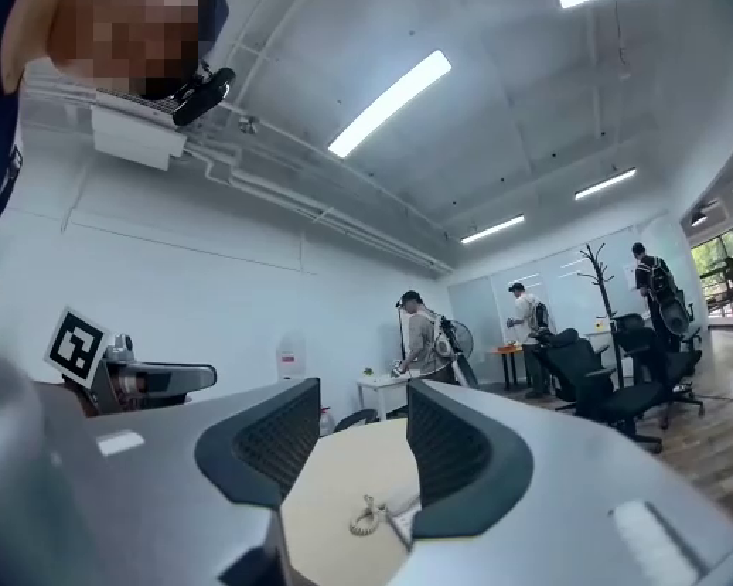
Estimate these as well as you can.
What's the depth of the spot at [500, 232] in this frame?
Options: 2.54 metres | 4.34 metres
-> 4.34 metres
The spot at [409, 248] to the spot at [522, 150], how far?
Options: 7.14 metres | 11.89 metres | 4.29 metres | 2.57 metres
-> 2.57 metres
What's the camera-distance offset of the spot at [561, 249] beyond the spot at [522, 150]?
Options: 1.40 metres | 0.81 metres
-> 0.81 metres
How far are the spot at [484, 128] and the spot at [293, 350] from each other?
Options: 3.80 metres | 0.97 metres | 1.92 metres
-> 3.80 metres
